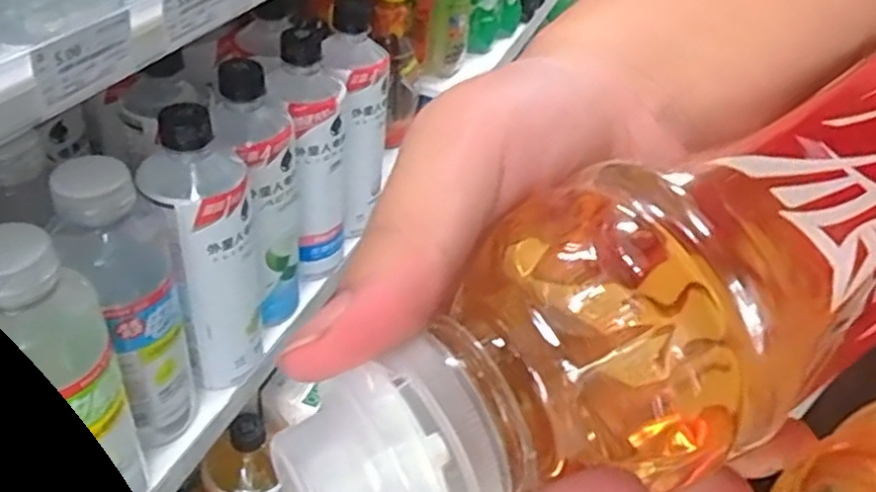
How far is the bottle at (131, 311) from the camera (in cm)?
43.1
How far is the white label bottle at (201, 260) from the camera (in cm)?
47.7
